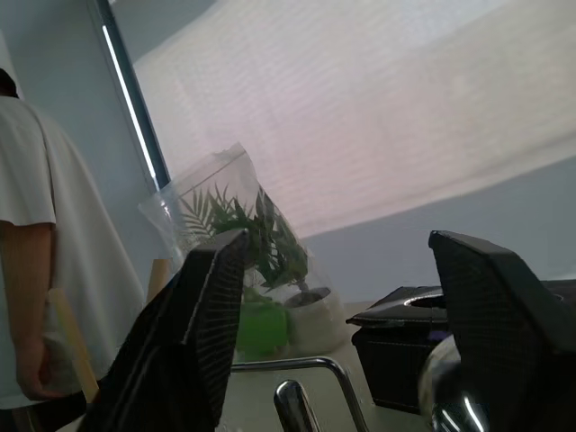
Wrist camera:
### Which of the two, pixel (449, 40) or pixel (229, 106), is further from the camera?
pixel (229, 106)

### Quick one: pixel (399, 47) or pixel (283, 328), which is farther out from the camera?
pixel (399, 47)

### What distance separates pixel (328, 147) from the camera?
37.1 inches

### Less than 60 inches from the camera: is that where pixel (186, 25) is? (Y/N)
Y

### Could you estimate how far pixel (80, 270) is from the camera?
35.9 inches

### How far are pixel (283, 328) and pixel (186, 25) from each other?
37.4 inches

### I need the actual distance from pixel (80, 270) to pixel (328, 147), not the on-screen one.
28.3 inches

